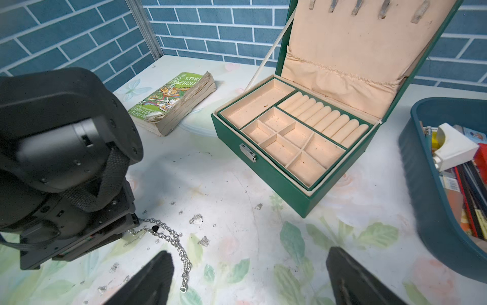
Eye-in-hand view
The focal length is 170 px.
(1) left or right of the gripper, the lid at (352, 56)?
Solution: right
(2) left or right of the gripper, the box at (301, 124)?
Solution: right
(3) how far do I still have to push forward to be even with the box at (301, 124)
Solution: About 22.3 centimeters along the axis.
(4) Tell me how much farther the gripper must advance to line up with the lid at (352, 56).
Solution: 26.8 centimeters forward.
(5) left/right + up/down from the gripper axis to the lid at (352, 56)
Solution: Move the gripper 17.7 centimeters right and 10.2 centimeters up.
